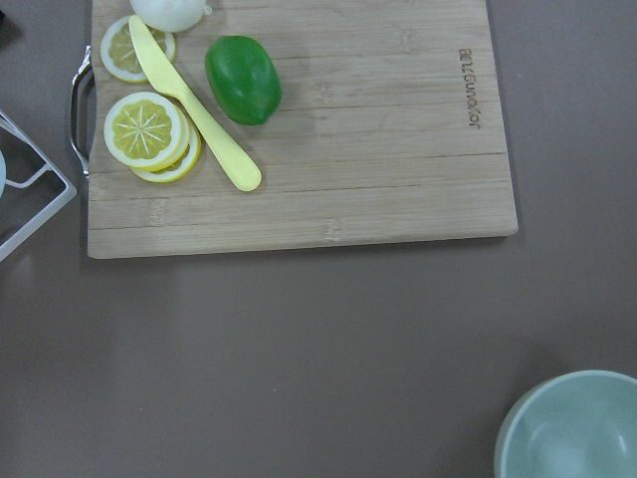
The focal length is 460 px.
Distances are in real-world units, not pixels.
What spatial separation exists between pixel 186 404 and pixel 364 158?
231 mm

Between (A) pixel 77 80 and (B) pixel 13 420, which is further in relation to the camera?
(A) pixel 77 80

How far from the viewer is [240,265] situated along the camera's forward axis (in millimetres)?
364

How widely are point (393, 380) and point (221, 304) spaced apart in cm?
14.4

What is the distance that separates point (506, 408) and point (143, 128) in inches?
13.43

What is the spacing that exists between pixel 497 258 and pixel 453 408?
11.9 centimetres

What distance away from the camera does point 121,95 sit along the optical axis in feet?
1.233

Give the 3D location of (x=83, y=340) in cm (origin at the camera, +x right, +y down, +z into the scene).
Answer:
(-18.1, 7.6, 35.6)

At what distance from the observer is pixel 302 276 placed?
14.25 inches

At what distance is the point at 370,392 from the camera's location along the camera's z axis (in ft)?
1.138

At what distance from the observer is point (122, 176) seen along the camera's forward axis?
36.3 cm

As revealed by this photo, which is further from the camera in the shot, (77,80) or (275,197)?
(77,80)

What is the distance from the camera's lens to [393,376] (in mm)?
349

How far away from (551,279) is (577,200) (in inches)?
2.66

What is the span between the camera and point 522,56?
38.8 cm

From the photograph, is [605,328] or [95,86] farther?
[95,86]

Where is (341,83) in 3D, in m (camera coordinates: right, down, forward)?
(0.018, -0.127, 0.371)

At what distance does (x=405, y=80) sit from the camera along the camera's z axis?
0.371 m

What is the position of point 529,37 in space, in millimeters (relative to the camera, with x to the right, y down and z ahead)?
(178, -173, 391)

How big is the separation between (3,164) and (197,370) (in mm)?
194

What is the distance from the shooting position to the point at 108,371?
0.352 meters
